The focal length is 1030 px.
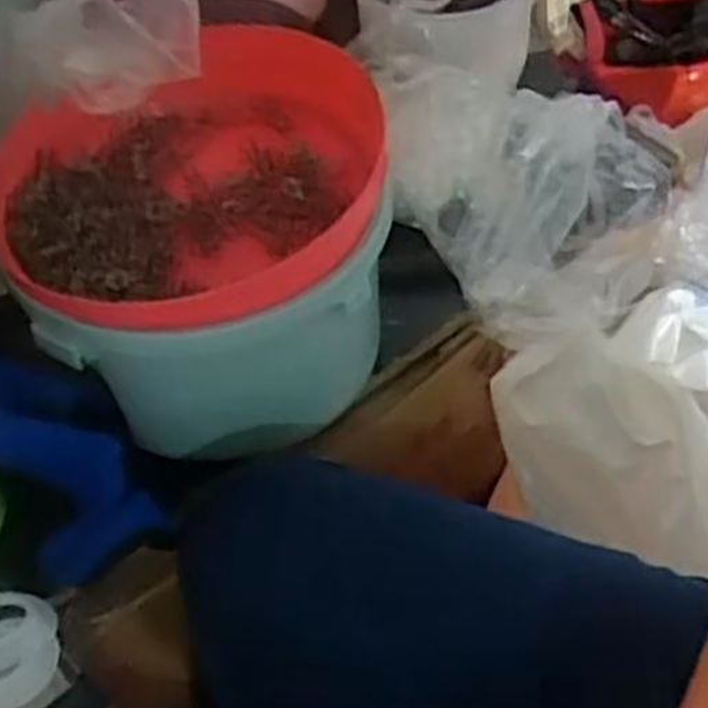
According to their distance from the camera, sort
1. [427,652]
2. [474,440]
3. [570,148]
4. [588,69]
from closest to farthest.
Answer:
[427,652] → [570,148] → [474,440] → [588,69]

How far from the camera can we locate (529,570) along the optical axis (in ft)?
1.703

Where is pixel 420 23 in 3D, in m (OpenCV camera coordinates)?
(0.050, -0.244, 0.779)

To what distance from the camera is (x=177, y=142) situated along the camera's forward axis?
25.81 inches

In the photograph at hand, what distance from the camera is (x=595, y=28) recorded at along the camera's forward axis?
1098mm

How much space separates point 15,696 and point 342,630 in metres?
0.154

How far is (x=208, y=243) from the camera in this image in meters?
0.594

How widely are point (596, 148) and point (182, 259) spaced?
28.4 cm

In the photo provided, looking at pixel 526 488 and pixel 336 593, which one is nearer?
pixel 336 593

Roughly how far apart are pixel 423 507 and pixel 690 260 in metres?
0.412

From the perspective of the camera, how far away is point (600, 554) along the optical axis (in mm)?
519

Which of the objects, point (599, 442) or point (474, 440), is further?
point (474, 440)

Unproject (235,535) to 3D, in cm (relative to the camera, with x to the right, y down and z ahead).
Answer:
(-6.1, 9.5, 54.0)

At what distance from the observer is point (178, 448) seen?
62.7 centimetres

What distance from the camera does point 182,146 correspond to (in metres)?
0.653

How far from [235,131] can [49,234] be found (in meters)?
0.131

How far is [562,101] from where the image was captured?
668mm

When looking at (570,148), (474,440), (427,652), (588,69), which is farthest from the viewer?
(588,69)

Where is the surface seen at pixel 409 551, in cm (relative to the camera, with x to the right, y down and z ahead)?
(2.8, 10.1, 52.0)

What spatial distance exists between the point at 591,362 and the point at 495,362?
8.4cm

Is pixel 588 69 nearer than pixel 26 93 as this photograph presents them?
No

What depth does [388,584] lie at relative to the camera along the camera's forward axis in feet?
1.701

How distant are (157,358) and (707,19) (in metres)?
0.861
